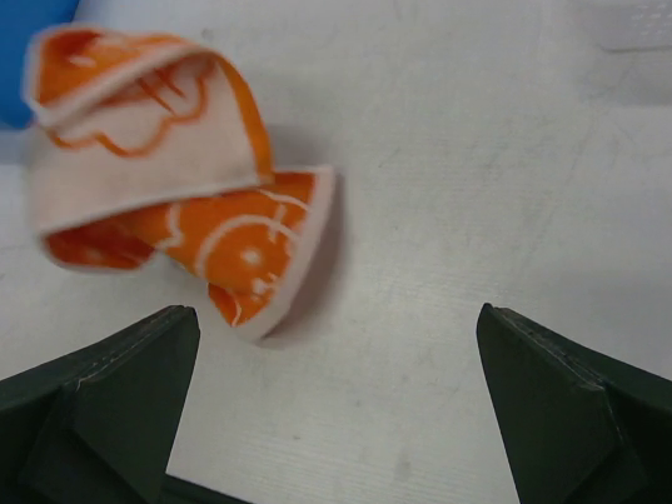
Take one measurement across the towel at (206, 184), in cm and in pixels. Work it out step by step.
Actual size ~ 21.6 cm
Edges: (34, 116), (322, 230)
Size in the image = sqrt((322 - 34)**2 + (230 - 116)**2) = 310 px
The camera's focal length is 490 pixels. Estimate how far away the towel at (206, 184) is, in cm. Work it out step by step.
Distance = focal length * actual size / size in the image = 490 * 21.6 / 310 = 34.1 cm
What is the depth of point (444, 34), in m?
0.426
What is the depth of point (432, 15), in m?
0.434
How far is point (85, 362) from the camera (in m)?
0.094
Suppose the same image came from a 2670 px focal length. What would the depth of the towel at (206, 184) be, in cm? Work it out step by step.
Distance = focal length * actual size / size in the image = 2670 * 21.6 / 310 = 186.0 cm
